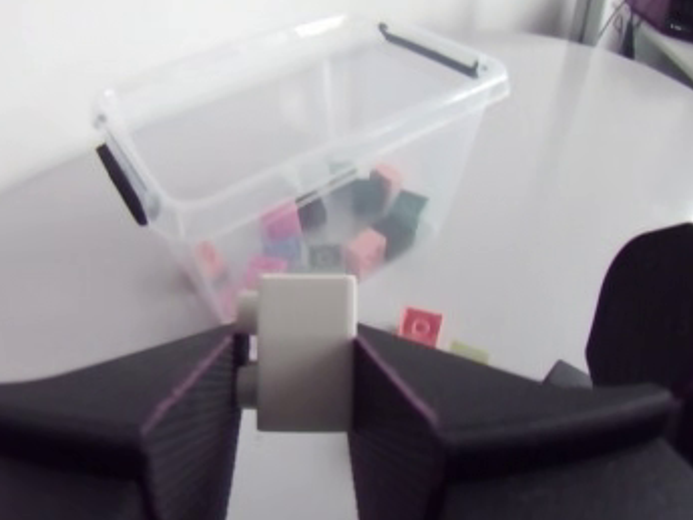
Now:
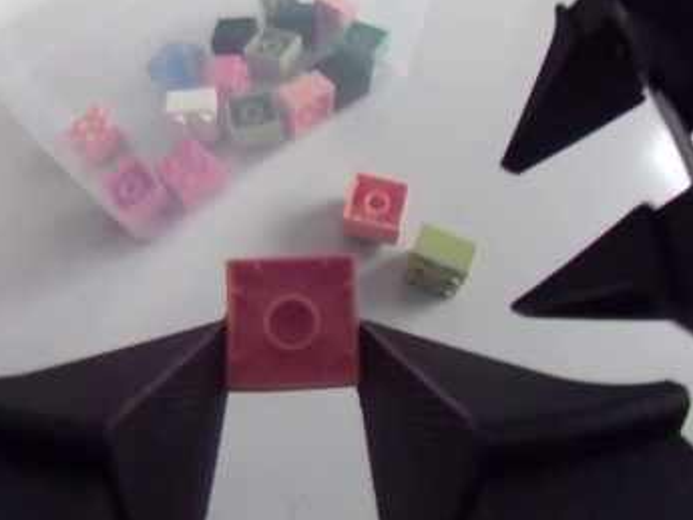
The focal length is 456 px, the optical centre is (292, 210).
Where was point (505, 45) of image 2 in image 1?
[516, 202]
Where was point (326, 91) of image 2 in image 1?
[380, 243]
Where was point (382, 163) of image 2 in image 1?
[424, 300]
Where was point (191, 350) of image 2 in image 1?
on the gripper
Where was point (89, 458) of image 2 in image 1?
on the gripper
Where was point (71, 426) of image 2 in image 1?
on the gripper
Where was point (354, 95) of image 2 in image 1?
[402, 247]
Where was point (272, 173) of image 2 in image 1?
hidden
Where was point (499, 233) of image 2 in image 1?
[508, 348]
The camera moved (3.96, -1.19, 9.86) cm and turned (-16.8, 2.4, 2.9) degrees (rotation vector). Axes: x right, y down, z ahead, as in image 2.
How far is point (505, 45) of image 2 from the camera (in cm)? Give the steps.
Same point in image 1: (516, 202)
Lens distortion: too large to triangulate
Estimated depth ≈ 34.4 cm
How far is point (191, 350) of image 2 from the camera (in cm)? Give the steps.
Same point in image 1: it moves with the camera, so can't triangulate
Estimated depth ≈ 7.9 cm
